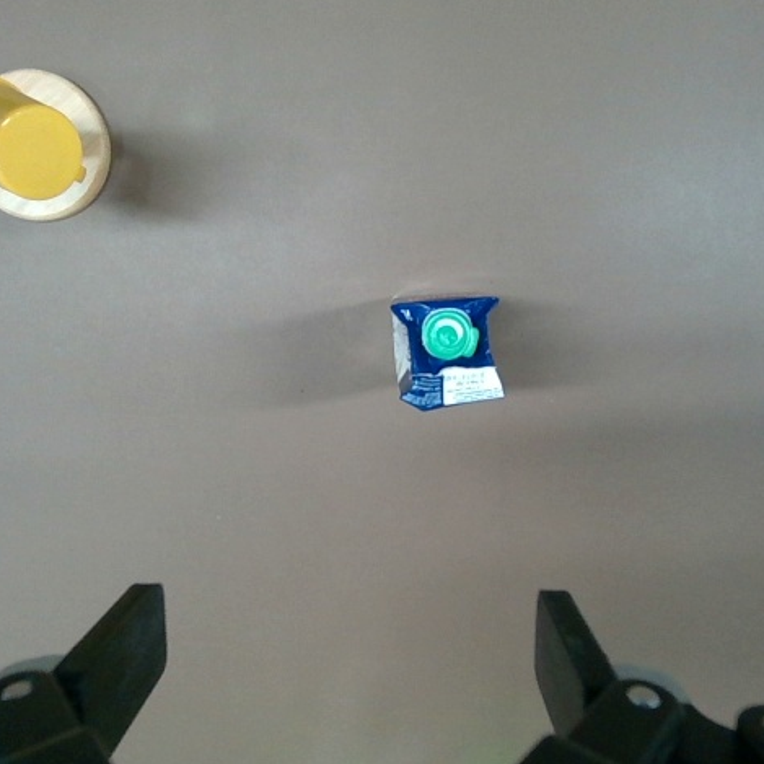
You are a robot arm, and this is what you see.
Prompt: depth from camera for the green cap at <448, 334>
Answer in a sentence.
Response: Looking through the camera, the green cap at <448, 334> is about 40.3 cm away.

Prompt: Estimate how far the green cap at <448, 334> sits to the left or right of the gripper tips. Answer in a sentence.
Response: The lateral shift required before the jaws line up with the green cap at <448, 334> is 4.7 cm to the right.

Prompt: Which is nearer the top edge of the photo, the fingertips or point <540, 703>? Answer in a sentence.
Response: The fingertips are nearer the top of the photo than point <540, 703>.

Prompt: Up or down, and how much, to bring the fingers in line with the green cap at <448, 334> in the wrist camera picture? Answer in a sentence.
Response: The up/down offset of the green cap at <448, 334> from the tool axis, in the end effector's frame, is 7.4 cm up.

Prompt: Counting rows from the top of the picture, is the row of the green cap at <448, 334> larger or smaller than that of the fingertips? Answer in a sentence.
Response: The row number is smaller for the green cap at <448, 334>.

